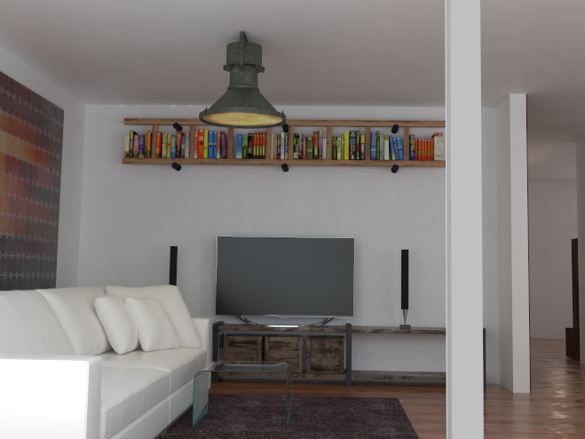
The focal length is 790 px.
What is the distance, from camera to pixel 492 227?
7159mm

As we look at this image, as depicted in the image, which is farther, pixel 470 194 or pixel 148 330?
pixel 148 330

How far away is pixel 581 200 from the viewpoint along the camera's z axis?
8.88 m

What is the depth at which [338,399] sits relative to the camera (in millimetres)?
5903

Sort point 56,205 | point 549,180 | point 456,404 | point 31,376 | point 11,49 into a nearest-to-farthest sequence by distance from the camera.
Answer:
1. point 456,404
2. point 31,376
3. point 11,49
4. point 56,205
5. point 549,180

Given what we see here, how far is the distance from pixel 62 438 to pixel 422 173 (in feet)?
16.0

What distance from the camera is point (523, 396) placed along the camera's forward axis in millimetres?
6298

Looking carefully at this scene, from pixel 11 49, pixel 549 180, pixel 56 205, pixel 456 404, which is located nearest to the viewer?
pixel 456 404

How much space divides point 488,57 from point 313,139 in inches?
79.5

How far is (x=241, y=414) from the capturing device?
519 cm

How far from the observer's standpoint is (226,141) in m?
7.28

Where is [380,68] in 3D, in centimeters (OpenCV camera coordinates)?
(67, -115, 596)

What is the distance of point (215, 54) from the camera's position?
5.65m

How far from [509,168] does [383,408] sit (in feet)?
7.95

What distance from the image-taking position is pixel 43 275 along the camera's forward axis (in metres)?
6.44

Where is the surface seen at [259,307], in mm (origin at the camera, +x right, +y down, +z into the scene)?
(-291, 782, 7021)

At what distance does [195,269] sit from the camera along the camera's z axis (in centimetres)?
727

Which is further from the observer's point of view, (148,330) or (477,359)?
(148,330)

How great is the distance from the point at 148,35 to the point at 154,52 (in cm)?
41

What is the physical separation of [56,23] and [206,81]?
1651 millimetres

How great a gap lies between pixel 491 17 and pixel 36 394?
335 centimetres

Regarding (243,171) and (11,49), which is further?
(243,171)

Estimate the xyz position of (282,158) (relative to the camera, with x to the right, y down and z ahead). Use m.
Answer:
(-0.09, -0.55, 7.13)
